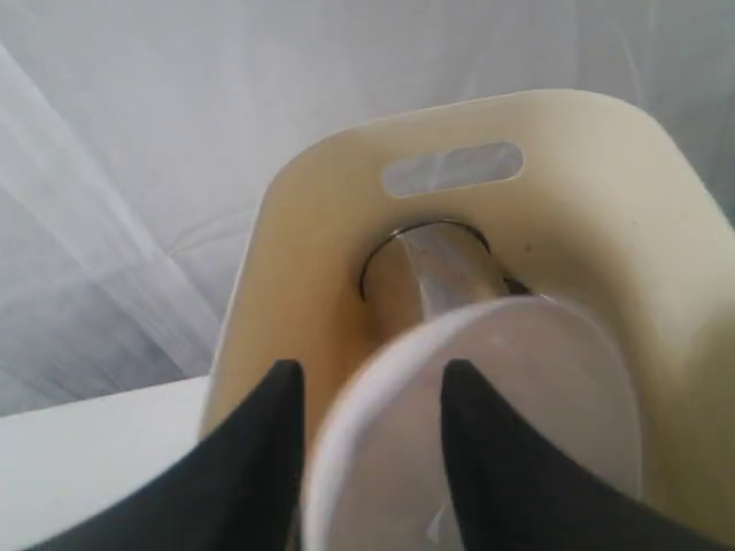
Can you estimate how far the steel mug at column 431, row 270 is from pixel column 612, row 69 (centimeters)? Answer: About 14.8 cm.
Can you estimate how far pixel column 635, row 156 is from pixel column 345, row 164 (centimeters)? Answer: About 13.5 cm.
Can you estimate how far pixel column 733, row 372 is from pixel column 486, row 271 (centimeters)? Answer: About 15.2 cm.
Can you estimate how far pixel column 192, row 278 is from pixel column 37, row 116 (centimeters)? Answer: About 14.6 cm.
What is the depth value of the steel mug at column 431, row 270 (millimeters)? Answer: 315 mm or so.
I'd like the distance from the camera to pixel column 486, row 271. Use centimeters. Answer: Estimated at 32.5 cm.
